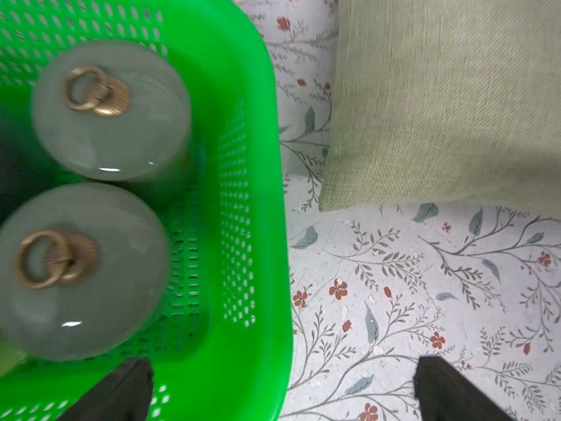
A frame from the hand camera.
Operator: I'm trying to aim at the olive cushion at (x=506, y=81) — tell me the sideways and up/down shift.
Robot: Right: 5.3 inches and up: 2.7 inches.
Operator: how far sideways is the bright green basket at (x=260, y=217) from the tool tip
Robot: Left: 0.7 inches.
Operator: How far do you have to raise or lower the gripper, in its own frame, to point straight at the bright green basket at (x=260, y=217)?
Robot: Up: 0.4 inches.
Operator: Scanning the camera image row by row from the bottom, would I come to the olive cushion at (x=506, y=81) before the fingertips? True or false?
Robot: False.
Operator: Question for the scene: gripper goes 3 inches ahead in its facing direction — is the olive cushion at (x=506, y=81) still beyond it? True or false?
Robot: True.
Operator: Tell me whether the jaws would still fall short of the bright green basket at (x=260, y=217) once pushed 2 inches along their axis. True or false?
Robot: True.
